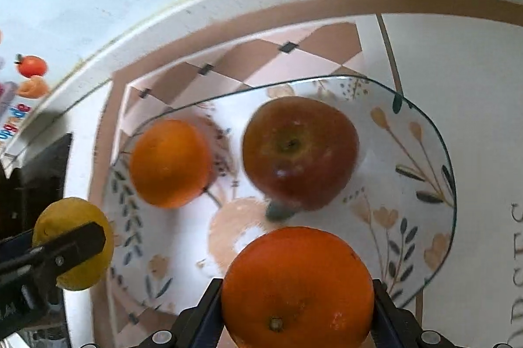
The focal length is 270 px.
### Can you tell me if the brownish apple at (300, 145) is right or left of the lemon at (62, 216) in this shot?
right

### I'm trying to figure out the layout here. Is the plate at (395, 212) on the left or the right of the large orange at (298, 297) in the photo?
right

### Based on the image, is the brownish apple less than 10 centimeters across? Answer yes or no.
Yes

